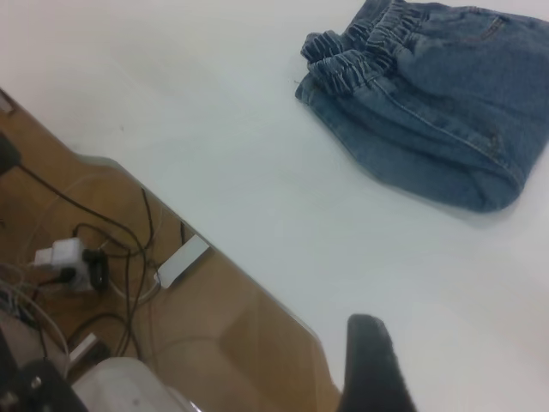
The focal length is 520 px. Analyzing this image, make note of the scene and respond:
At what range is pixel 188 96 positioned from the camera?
62.2 centimetres

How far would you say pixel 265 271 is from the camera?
0.49 meters

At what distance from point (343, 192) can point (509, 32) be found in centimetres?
23.1

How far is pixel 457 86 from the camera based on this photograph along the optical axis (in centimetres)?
50.4

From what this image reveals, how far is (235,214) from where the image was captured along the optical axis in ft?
1.74

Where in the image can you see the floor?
(249, 343)

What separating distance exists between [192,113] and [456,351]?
0.38 meters

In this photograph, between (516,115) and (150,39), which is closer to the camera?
(516,115)

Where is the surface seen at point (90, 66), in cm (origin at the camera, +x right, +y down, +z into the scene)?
(-23.1, -18.6, 67.7)

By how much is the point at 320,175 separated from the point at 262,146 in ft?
0.25

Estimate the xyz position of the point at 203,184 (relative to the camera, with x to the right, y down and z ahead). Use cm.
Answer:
(-7.1, -2.8, 55.6)

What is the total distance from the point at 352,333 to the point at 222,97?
52.5 centimetres

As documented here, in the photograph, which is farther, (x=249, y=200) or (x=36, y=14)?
(x=36, y=14)

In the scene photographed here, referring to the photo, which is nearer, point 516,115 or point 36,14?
point 516,115

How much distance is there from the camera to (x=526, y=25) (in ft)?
1.75

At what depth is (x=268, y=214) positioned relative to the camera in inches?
20.62

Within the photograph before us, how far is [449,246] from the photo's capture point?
474 millimetres

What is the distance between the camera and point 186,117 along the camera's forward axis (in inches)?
23.86
